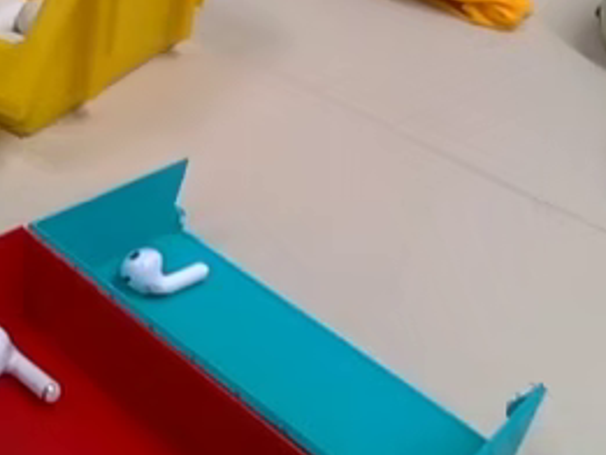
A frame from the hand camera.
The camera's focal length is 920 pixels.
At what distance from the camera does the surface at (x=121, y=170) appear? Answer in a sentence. The distance from the camera to the surface at (x=121, y=170) is 387 millimetres.
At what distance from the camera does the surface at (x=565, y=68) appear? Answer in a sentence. The distance from the camera to the surface at (x=565, y=68) is 583 millimetres.
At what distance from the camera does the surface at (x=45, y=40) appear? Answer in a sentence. The distance from the camera to the surface at (x=45, y=40) is 363 millimetres.
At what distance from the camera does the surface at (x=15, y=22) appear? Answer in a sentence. The distance from the camera to the surface at (x=15, y=22) is 440 millimetres.
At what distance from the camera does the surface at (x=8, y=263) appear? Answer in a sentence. The distance from the camera to the surface at (x=8, y=263) is 284 millimetres.
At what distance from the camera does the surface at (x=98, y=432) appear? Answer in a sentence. The distance from the camera to the surface at (x=98, y=432) is 270 millimetres.
